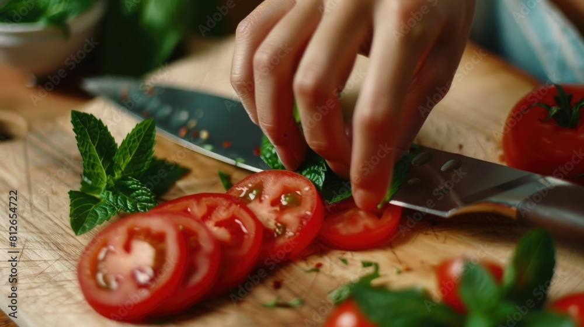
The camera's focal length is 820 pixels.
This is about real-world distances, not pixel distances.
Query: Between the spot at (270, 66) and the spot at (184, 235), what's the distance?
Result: about 9.4 cm
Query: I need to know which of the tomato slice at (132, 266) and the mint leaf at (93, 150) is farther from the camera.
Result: the mint leaf
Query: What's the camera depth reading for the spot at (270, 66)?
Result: about 40.5 cm
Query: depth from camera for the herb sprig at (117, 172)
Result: about 45.9 cm
